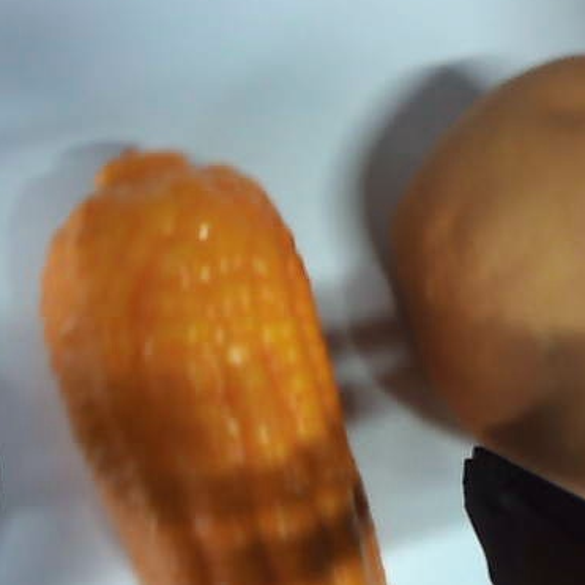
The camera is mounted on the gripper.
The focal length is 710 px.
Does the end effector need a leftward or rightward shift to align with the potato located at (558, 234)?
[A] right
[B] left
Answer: [A]
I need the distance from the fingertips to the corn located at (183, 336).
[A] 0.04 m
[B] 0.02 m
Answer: [A]
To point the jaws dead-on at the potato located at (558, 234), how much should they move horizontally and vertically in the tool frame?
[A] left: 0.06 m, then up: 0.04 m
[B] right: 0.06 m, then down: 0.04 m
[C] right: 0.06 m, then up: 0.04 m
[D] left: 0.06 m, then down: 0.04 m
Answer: [C]
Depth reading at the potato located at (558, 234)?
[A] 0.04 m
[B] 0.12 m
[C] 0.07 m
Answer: [B]
